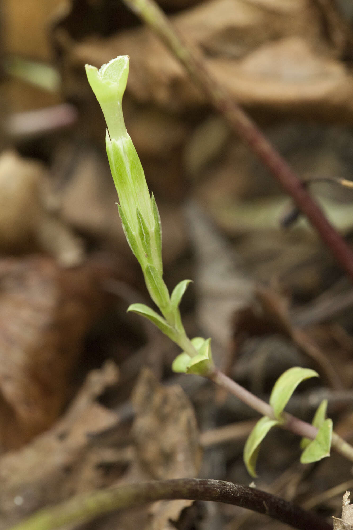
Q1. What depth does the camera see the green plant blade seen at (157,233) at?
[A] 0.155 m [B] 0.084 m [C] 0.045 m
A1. [B] 0.084 m

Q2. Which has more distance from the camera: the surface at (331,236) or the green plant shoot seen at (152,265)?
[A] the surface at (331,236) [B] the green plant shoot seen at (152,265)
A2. [A] the surface at (331,236)

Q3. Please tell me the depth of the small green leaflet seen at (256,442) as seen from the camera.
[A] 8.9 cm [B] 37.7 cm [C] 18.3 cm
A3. [A] 8.9 cm

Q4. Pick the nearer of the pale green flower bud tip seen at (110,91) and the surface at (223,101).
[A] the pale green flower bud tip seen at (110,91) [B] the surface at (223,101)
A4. [A] the pale green flower bud tip seen at (110,91)

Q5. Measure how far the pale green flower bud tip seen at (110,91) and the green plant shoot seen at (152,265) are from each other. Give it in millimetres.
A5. 21 mm

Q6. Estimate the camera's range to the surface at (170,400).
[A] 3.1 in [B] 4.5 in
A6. [B] 4.5 in

